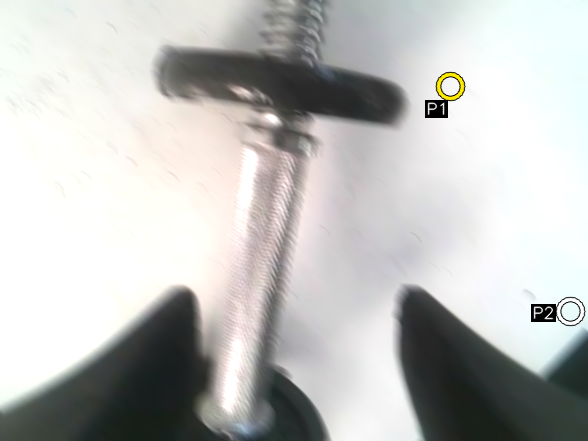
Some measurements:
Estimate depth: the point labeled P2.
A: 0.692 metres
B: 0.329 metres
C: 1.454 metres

B

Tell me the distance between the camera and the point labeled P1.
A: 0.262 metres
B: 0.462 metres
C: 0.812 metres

A

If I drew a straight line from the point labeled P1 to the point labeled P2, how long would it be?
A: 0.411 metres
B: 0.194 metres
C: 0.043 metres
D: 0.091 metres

B

